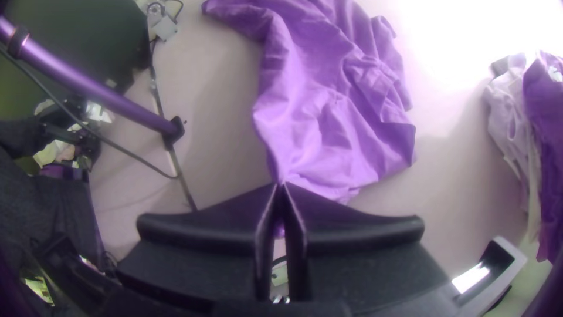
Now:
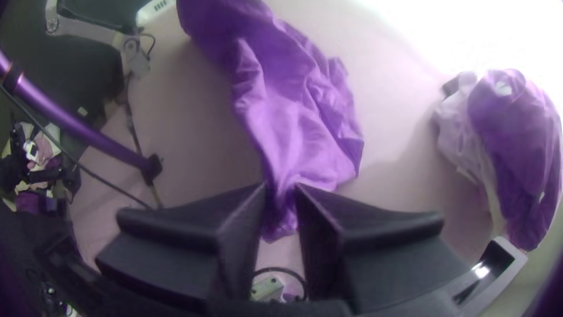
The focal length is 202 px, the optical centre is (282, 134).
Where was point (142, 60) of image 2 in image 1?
[168, 24]
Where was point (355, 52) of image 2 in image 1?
[401, 15]
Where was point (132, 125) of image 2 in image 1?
[155, 87]
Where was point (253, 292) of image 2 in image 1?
[272, 277]
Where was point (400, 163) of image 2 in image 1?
[450, 141]
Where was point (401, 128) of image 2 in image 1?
[452, 102]
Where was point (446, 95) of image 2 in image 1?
[495, 74]
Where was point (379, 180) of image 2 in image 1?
[428, 158]
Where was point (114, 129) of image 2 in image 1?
[137, 92]
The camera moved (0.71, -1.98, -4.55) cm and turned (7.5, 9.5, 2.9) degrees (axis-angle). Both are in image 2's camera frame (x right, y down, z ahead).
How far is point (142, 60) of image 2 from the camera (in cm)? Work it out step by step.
Match in image 1: (168, 24)
Lens distortion: too large to triangulate
Estimated depth ≈ 44.7 cm
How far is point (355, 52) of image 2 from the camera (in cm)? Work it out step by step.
Match in image 1: (401, 15)
Lens distortion: too large to triangulate
Estimated depth ≈ 40.6 cm
